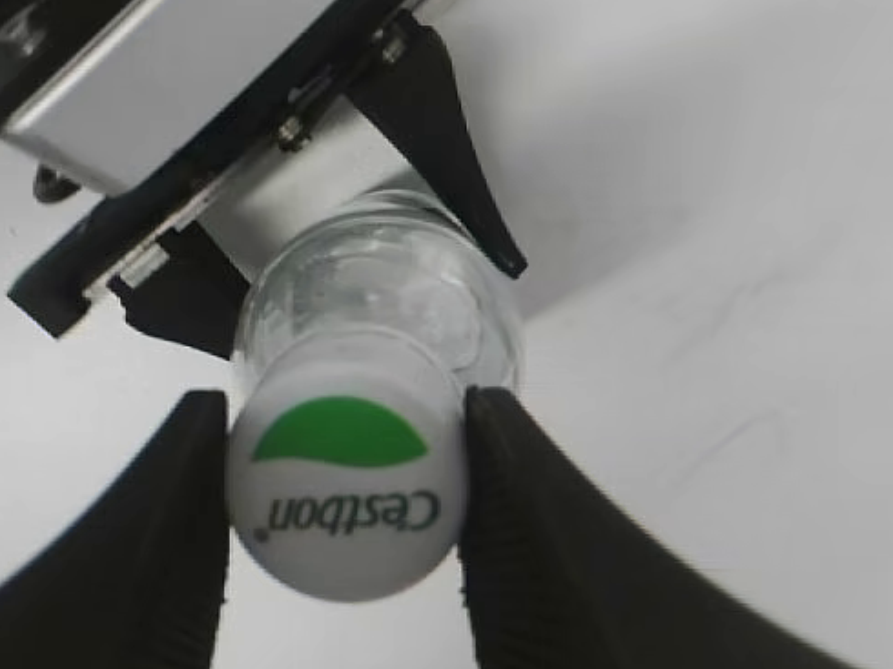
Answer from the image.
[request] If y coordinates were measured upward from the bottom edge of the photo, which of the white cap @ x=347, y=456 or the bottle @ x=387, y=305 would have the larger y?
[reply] the bottle
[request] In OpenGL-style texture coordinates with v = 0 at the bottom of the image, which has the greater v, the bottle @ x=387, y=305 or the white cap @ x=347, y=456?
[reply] the bottle
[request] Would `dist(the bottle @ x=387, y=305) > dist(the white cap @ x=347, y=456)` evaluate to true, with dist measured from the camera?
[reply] yes
